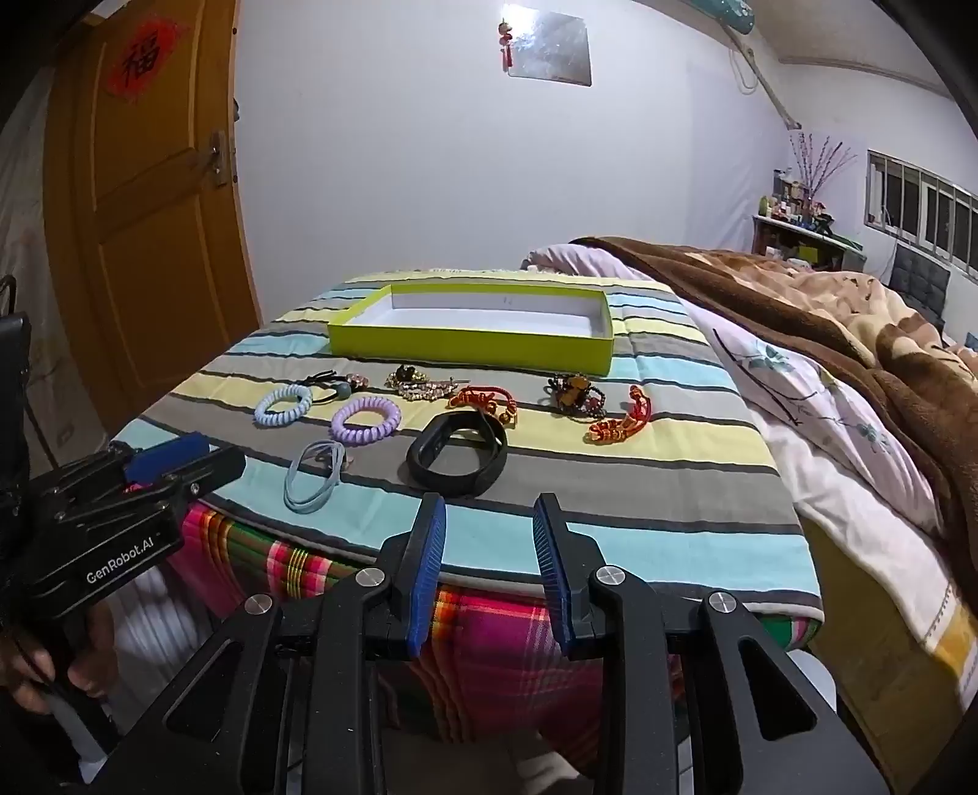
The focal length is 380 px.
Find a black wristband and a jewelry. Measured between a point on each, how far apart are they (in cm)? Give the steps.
Black wristband: at (433, 440), depth ≈ 23.0 cm
Jewelry: at (371, 401), depth ≈ 28.0 cm
Gap across the image ≈ 6.1 cm
Depth gap = 28.0 − 23.0 = 5.0 cm
Distance = √(gap across the image² + depth gap²) = √(6.1² + 5.0²) = 7.9 cm
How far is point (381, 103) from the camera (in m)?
1.034
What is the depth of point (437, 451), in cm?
23.3
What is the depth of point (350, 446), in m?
0.244
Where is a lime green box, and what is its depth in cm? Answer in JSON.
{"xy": [497, 337], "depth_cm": 31.8}
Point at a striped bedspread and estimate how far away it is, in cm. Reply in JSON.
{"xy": [687, 503], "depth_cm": 18.9}
